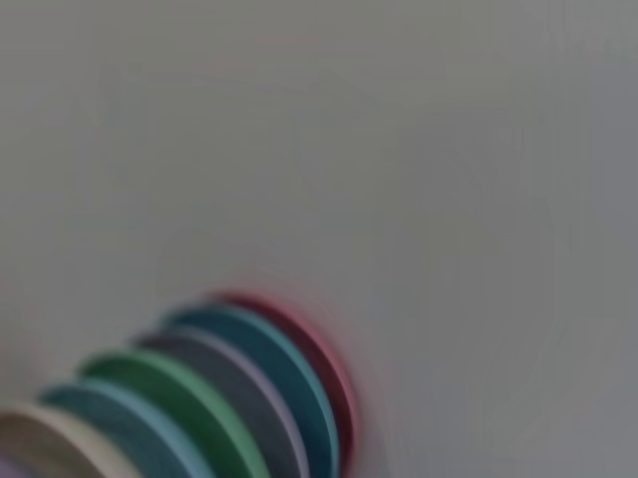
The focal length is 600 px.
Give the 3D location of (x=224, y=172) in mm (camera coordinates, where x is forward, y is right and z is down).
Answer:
(460, -77, -52)

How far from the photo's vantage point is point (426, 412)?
42.2 cm

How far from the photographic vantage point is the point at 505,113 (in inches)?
13.53

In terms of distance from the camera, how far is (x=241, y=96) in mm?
432

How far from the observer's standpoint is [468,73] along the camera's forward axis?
348 millimetres

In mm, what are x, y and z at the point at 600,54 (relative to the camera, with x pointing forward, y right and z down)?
(313, 141, -96)

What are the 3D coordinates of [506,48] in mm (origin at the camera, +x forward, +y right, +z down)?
(334, 99, -105)

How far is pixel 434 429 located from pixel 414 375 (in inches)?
1.58

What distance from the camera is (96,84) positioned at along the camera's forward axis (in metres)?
0.50

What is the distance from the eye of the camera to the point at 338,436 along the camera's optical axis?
1.425ft

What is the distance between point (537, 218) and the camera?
351 millimetres

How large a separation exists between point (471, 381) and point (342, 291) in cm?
10.6

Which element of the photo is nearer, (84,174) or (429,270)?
(429,270)

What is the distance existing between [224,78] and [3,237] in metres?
0.35

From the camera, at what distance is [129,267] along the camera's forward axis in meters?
0.55

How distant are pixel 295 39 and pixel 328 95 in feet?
0.14

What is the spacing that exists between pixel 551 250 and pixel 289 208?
0.18m

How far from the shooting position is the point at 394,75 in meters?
0.37

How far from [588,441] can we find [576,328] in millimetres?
73

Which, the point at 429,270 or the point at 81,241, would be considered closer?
the point at 429,270
